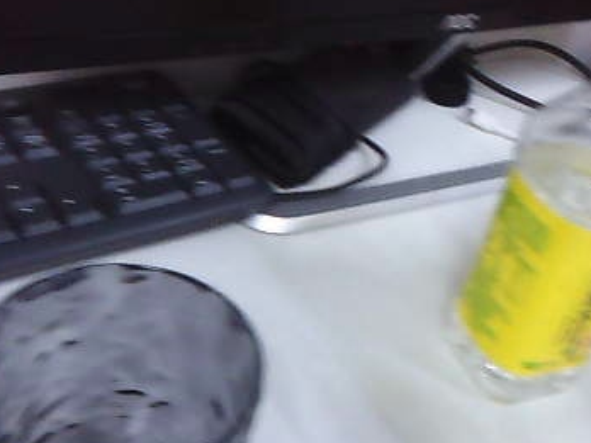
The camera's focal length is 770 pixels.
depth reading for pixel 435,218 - 0.45 m.
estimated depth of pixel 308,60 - 0.48 m.
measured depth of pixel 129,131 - 0.42 m.
